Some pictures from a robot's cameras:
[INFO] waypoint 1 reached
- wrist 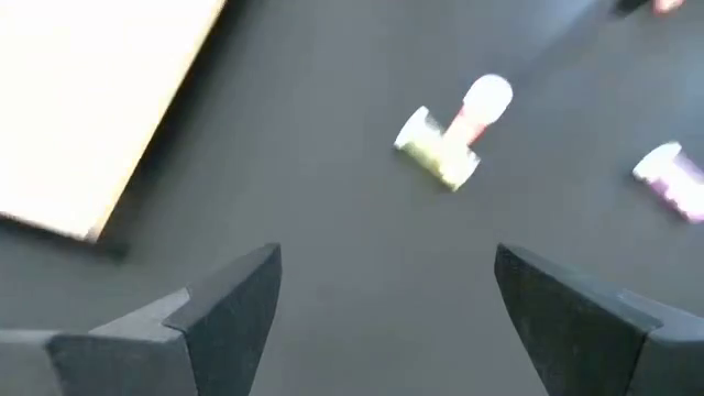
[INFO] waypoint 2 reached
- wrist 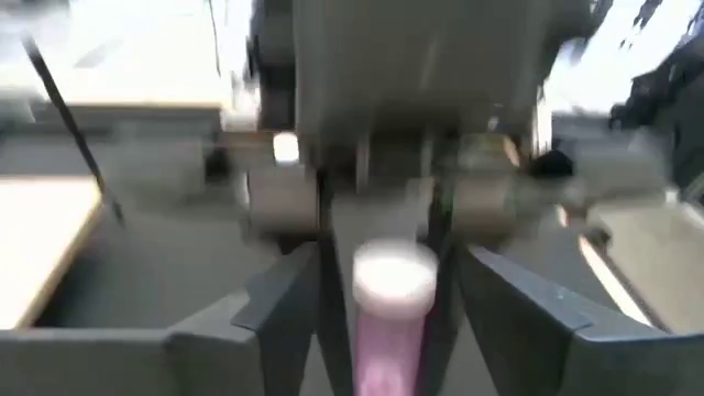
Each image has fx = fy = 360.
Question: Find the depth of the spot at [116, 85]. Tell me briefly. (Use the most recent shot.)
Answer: Roughly 581 mm.

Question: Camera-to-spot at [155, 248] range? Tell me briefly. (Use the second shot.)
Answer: 350 mm, roughly.

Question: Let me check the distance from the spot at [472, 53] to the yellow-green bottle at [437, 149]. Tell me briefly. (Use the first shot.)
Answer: They're about 117 mm apart.

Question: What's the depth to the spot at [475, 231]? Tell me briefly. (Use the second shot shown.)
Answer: Around 124 mm.

